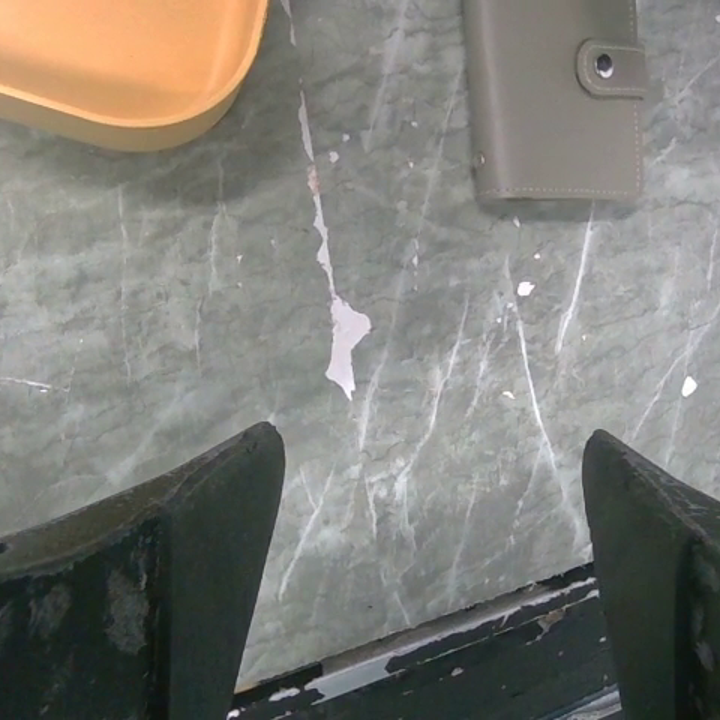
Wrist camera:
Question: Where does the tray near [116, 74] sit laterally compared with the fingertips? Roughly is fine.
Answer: left: 11 cm

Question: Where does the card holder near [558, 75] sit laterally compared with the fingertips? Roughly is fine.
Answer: right: 5 cm

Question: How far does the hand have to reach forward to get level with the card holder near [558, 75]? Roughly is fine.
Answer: approximately 18 cm

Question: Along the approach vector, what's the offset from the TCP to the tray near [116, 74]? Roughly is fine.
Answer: approximately 12 cm

